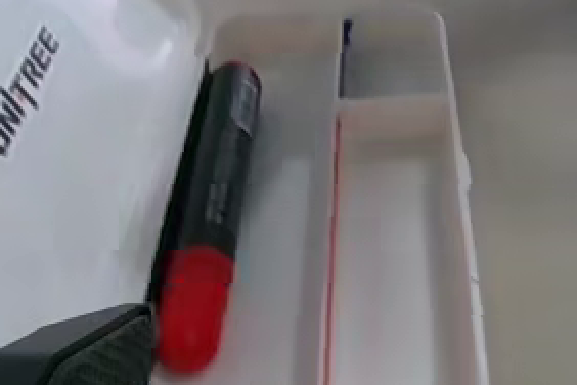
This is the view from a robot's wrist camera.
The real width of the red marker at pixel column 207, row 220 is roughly 1.5 cm.
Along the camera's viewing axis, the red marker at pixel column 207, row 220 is 21.1 cm out.
